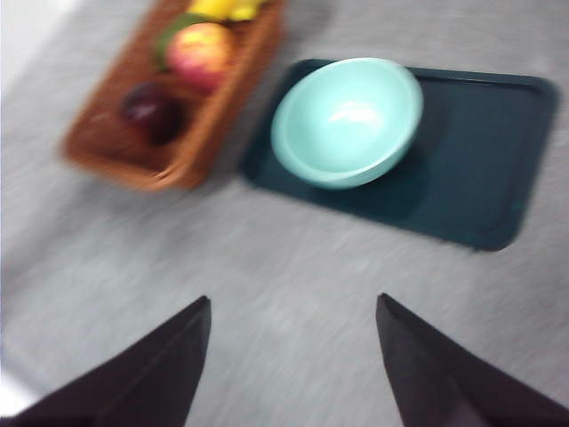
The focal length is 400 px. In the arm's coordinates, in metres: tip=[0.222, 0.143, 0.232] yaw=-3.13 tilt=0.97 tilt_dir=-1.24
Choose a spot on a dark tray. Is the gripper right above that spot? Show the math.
Dark tray: at (459, 189)
Spot straight below the gripper: (409, 390)
Error right in the picture ≈ 0.063 m
Error up in the picture ≈ 0.149 m
Picture right, in the arm's axes = (cos(yaw), sin(yaw)) = (cos(-3.13), sin(-3.13)) = (-1.000, -0.012)
Picture up, in the arm's axes = (-sin(yaw), cos(yaw)) = (0.012, -1.000)
Move = error right × picture right + error up × picture up = 0.063 × (-1.000, -0.012) + 0.149 × (0.012, -1.000) = (-0.061, -0.150) m
Target = tip + move = (0.222, 0.143) + (-0.061, -0.150) = (0.161, -0.007) m
Length of the move = √((-0.061)² + (-0.150)²) = 0.162 m
Lined up (within 0.02 m)? 0.162 ≥ 0.02, so no
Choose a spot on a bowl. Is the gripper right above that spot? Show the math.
Bowl: at (344, 124)
Spot straight below the gripper: (409, 390)
Error right in the picture ≈ -0.025 m
Error up in the picture ≈ 0.238 m
Picture right, in the arm's axes = (cos(yaw), sin(yaw)) = (cos(-3.13), sin(-3.13)) = (-1.000, -0.012)
Picture up, in the arm's axes = (-sin(yaw), cos(yaw)) = (0.012, -1.000)
Move = error right × picture right + error up × picture up = -0.025 × (-1.000, -0.012) + 0.238 × (0.012, -1.000) = (0.028, -0.238) m
Target = tip + move = (0.222, 0.143) + (0.028, -0.238) = (0.250, -0.095) m
Length of the move = √(0.028² + (-0.238)²) = 0.240 m
Lined up (within 0.02 m)? 0.240 ≥ 0.02, so no
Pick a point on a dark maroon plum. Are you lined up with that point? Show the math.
Dark maroon plum: at (148, 107)
Spot straight below the gripper: (409, 390)
Error right in the picture ≈ -0.224 m
Error up in the picture ≈ 0.282 m
Picture right, in the arm's axes = (cos(yaw), sin(yaw)) = (cos(-3.13), sin(-3.13)) = (-1.000, -0.012)
Picture up, in the arm's axes = (-sin(yaw), cos(yaw)) = (0.012, -1.000)
Move = error right × picture right + error up × picture up = -0.224 × (-1.000, -0.012) + 0.282 × (0.012, -1.000) = (0.227, -0.279) m
Target = tip + move = (0.222, 0.143) + (0.227, -0.279) = (0.449, -0.136) m
Length of the move = √(0.227² + (-0.279)²) = 0.360 m
Lined up (within 0.02 m)? 0.360 ≥ 0.02, so no
